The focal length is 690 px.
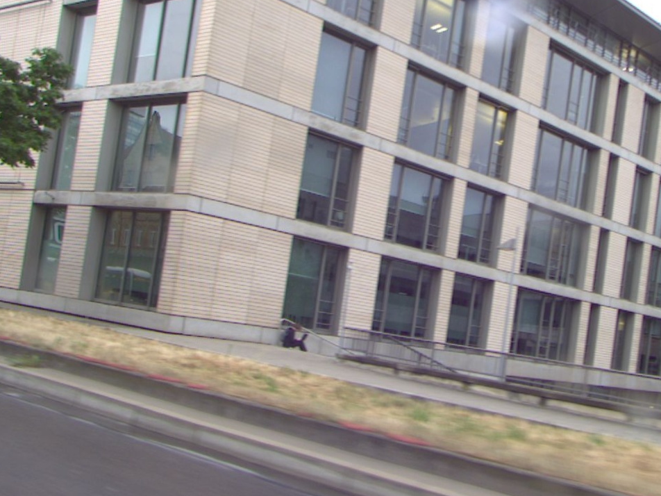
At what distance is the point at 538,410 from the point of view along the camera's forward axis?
47.7 ft

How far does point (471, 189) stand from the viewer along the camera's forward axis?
28.8 metres

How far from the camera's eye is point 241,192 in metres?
23.2

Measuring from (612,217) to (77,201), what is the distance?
79.0ft

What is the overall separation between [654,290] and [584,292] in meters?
6.69

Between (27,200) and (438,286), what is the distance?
1604 cm

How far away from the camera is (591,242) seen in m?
32.3

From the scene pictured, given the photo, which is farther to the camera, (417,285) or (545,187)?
(545,187)

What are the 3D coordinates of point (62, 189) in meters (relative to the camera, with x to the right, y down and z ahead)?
(-10.13, -2.09, 28.25)

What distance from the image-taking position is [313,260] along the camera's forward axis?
25409 mm

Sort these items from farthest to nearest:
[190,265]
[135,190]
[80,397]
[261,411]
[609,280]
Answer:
[609,280], [135,190], [190,265], [80,397], [261,411]

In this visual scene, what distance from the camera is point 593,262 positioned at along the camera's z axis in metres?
32.4

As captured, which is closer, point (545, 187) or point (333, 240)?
point (333, 240)

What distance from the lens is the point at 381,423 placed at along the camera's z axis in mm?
7939

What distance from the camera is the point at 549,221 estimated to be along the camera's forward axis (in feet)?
104

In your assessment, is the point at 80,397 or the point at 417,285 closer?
the point at 80,397

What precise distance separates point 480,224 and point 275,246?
9975 millimetres

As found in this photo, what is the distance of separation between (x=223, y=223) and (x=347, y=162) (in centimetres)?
650

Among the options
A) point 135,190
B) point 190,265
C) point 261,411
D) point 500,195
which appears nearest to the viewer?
point 261,411

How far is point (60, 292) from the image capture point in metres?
25.7

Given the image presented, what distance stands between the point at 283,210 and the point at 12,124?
8.12 m

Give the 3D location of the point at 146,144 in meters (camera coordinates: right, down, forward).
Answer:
(-6.17, -3.34, 24.94)

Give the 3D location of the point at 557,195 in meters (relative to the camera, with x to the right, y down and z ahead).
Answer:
(10.72, -2.43, 31.67)
